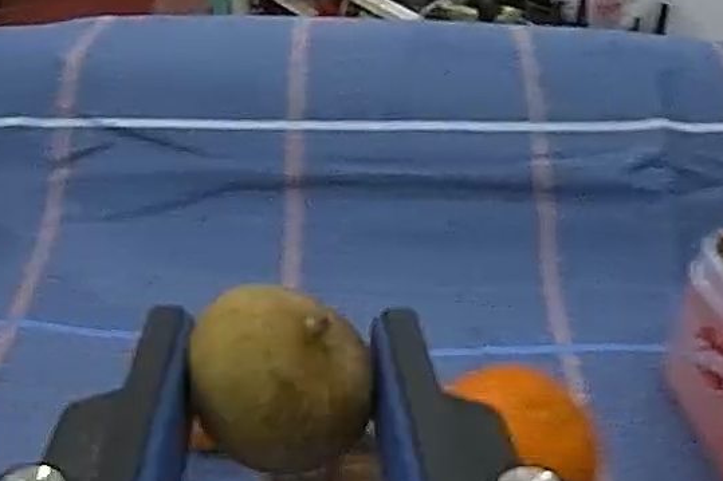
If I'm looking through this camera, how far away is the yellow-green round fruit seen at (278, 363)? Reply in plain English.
Around 102 mm.
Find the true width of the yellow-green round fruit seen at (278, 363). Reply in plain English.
roughly 24 mm
